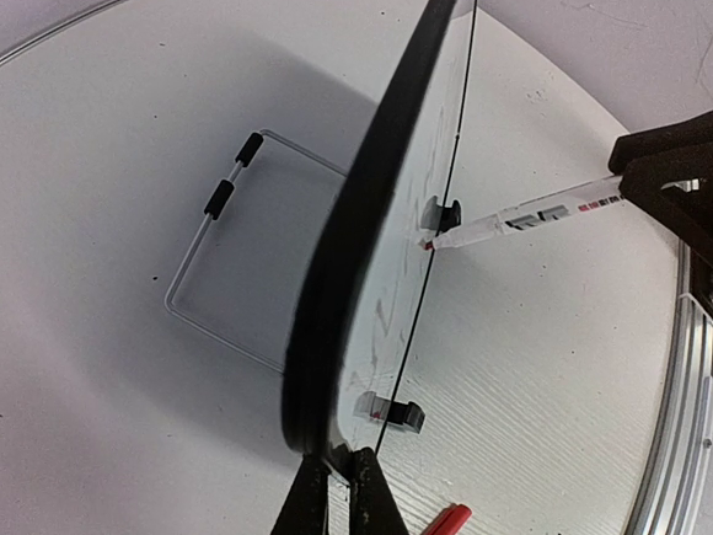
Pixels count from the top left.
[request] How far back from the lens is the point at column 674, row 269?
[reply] It's 43.6 cm away.
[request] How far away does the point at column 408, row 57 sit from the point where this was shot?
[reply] Roughly 6.7 cm.
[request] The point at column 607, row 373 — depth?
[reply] 32.6 cm, roughly.
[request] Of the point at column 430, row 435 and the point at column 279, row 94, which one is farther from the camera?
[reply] The point at column 279, row 94 is further away.
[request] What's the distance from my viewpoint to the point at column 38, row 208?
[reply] Estimated at 23.2 cm.
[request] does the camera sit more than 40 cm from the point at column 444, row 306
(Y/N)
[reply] N
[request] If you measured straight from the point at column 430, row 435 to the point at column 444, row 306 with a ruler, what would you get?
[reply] I'd say 9.4 cm.
